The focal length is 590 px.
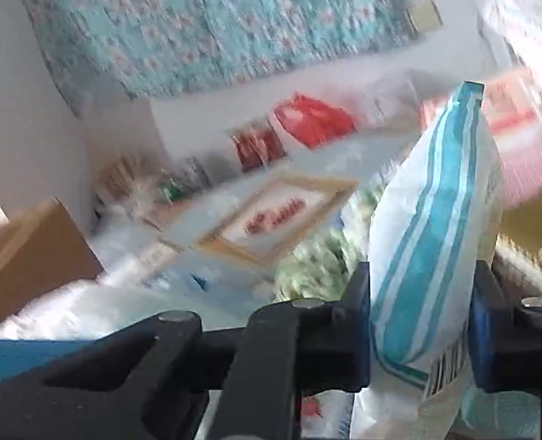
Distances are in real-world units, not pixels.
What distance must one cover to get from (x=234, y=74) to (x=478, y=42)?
2.391ft

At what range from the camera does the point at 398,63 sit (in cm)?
167.5

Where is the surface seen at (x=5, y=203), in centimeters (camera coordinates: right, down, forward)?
(-73.0, -2.1, 153.2)

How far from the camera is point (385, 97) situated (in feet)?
5.418

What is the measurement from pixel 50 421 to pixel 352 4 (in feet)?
5.524

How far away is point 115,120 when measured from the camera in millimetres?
1889

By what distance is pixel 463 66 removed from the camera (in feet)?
5.404

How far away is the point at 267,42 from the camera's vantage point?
170.4 centimetres

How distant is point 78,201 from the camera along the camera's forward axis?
181.6 cm

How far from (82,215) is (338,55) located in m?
0.919

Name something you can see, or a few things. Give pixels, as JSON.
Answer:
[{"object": "blue striped packet", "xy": [433, 239]}]

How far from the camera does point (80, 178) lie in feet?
6.093

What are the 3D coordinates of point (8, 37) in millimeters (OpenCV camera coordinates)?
(-829, -511, 1666)

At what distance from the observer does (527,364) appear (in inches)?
3.22
